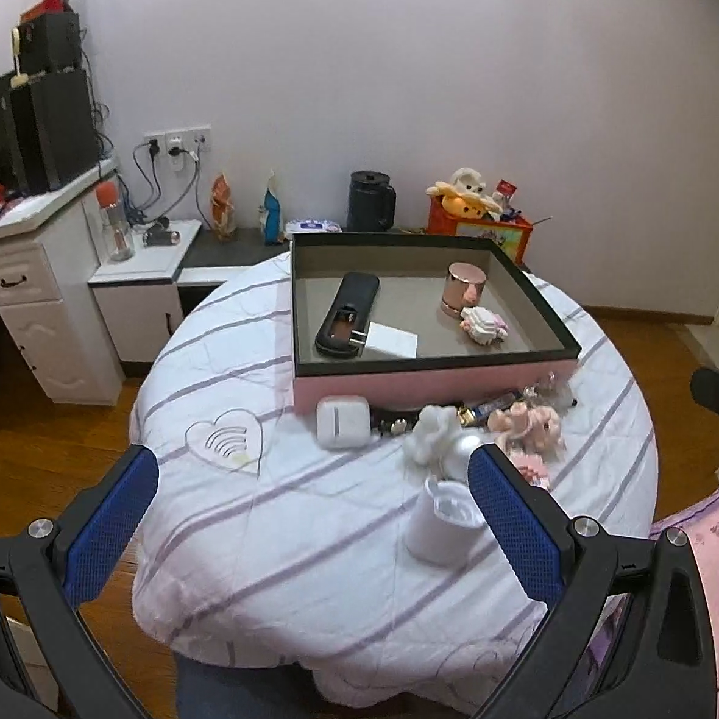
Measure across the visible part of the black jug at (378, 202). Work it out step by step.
Physical size ≈ 15.0 cm
Endpoints: (348, 200), (395, 204)
Size in pixels = √((395 - 348)² + (204 - 200)²) = 47 px
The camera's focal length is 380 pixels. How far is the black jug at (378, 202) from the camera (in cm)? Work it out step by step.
Depth = focal length · physical size / size in pixels = 380 · 15.0 / 47 = 121.3 cm
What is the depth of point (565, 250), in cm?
136.3
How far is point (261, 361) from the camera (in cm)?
36.6
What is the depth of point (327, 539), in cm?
23.2
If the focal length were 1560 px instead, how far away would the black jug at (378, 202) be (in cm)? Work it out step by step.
Depth = focal length · physical size / size in pixels = 1560 · 15.0 / 47 = 497.9 cm
